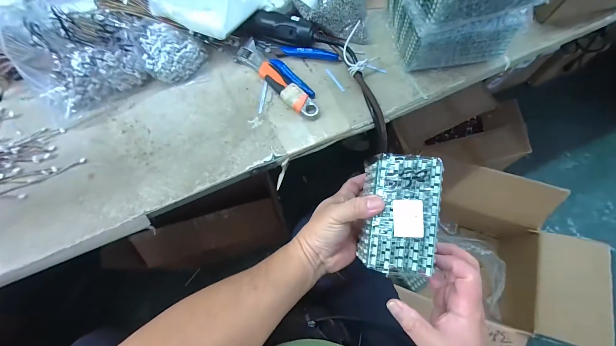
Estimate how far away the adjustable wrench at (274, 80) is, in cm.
41.1
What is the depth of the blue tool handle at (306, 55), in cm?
43.0
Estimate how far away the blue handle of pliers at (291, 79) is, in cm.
41.7
